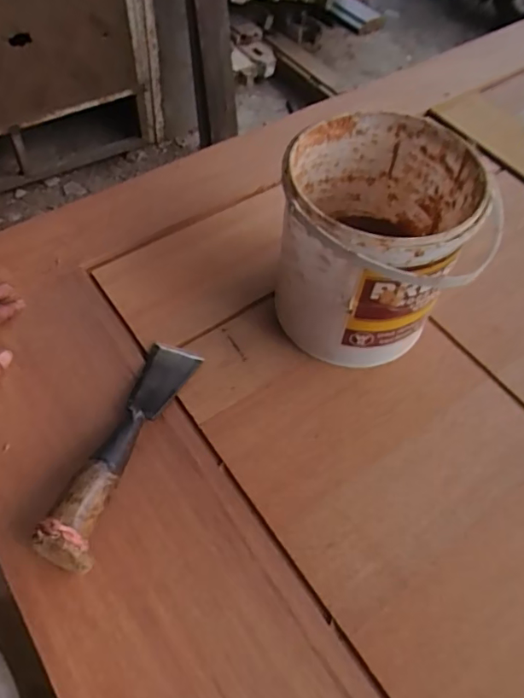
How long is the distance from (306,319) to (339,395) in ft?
0.291

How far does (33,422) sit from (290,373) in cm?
26.4

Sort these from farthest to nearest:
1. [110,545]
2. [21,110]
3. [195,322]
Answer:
[21,110] > [195,322] > [110,545]

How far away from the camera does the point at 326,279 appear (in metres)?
0.482

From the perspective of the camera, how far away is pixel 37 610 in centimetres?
43.6

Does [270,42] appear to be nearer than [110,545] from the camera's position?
No

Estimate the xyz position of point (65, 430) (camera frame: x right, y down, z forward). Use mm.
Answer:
(-191, 79, 511)

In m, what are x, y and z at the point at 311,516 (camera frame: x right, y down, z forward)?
(0.045, 0.155, 0.487)

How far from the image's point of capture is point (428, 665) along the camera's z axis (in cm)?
42.7

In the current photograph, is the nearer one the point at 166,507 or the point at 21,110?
the point at 166,507

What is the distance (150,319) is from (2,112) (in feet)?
4.154

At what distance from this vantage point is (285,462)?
51.7cm

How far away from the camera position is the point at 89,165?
184.5 centimetres

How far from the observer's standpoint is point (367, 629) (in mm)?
439

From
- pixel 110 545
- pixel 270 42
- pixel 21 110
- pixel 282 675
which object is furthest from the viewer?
pixel 270 42

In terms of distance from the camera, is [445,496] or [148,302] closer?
[445,496]

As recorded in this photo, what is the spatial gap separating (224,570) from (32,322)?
33.9 cm

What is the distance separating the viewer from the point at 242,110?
215.5 centimetres

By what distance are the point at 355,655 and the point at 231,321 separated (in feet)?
1.144

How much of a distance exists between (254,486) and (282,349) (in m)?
0.159

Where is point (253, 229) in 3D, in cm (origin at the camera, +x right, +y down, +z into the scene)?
(-1.2, -15.5, 68.1)

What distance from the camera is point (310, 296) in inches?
20.25

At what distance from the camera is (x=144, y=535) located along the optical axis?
466 mm
